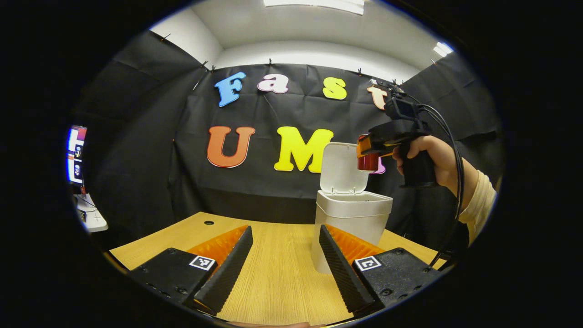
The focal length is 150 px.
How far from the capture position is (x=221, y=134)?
78.5 centimetres

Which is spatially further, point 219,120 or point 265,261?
point 219,120

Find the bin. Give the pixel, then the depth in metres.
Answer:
(350,214), 0.282 metres

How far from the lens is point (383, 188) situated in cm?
79.5

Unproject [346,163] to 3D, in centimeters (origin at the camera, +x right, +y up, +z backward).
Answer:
(19.4, 1.6, -46.9)

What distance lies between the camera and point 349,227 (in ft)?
0.933

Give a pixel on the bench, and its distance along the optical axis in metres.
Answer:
(278,273), 0.313 metres

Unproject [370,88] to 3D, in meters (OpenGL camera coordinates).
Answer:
(0.645, 0.711, -0.864)

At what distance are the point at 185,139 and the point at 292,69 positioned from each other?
93.5cm

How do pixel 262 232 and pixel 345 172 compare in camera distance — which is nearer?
pixel 345 172

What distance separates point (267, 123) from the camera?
2.703 feet

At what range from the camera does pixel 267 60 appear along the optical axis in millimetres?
863

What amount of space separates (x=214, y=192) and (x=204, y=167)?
179 mm

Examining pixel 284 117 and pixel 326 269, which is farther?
pixel 284 117

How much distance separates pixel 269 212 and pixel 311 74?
1.093 meters

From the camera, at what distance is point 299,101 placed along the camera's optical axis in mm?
842

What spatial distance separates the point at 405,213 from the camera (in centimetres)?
76.9

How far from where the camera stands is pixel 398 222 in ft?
2.519

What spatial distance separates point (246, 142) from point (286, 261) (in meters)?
0.699
